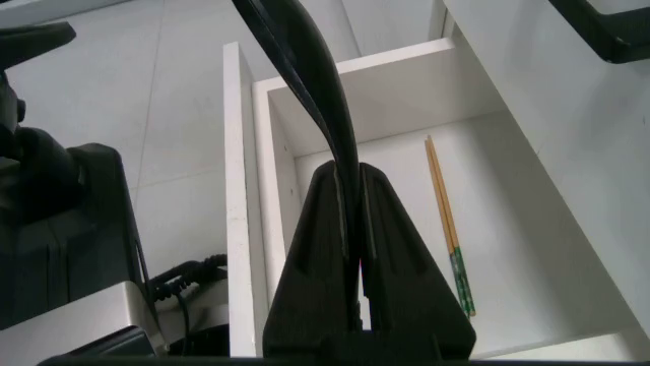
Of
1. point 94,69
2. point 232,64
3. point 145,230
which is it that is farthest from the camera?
point 94,69

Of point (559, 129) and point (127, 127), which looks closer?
point (559, 129)

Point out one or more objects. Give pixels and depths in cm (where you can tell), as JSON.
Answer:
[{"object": "black spoon", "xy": [301, 63]}, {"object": "open white drawer", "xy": [238, 193], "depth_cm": 26.5}]

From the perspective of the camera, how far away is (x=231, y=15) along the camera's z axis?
4.355 feet

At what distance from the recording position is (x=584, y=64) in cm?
17.7

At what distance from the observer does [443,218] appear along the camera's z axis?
1.300ft

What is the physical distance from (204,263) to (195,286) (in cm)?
4.1

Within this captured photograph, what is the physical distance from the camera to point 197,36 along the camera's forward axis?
1.288m

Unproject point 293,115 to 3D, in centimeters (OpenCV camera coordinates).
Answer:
(-3.5, -7.9, 39.8)

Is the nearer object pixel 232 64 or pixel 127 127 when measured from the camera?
pixel 232 64

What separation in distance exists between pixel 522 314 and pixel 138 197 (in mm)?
997

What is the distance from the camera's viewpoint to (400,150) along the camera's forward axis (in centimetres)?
45.1

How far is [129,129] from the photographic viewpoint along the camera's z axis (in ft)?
3.671

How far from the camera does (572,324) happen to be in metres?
0.319

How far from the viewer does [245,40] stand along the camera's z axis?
4.040 ft

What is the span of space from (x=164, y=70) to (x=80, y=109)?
341 millimetres

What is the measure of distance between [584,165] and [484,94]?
23.9cm

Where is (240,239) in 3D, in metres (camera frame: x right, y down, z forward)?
(-0.062, 0.043, 0.249)
